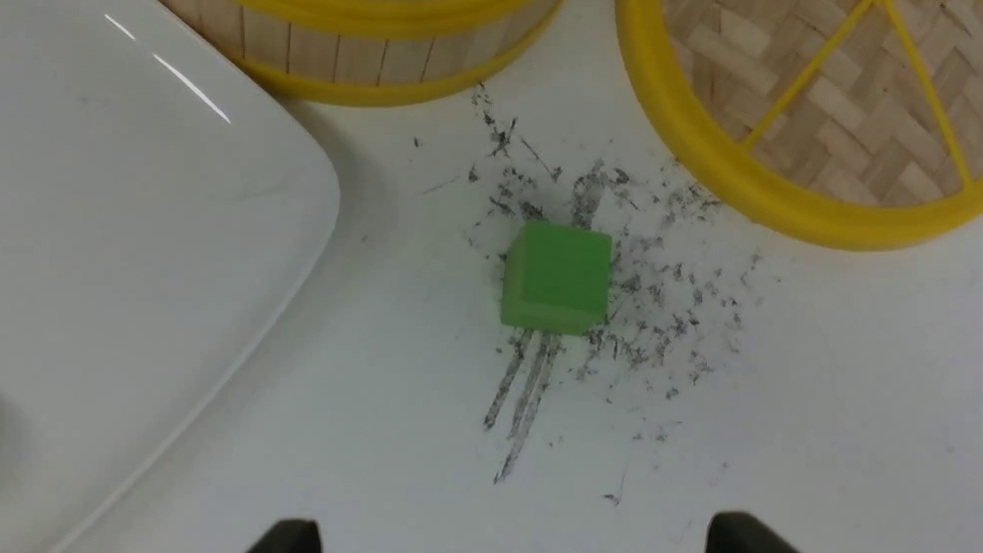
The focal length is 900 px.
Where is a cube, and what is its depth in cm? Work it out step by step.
Position in the image: (559, 255)
Edges: (550, 331), (563, 226)
Span in the image = √((563 − 550)² + (331 − 226)²) = 106 px
True span ≈ 4.4 cm
Distance = focal length × true span ÷ span in the image = 900 × 4.4 ÷ 106 = 37.4 cm
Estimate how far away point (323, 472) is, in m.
0.346
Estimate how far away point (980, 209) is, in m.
0.427
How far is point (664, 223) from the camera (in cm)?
40.7
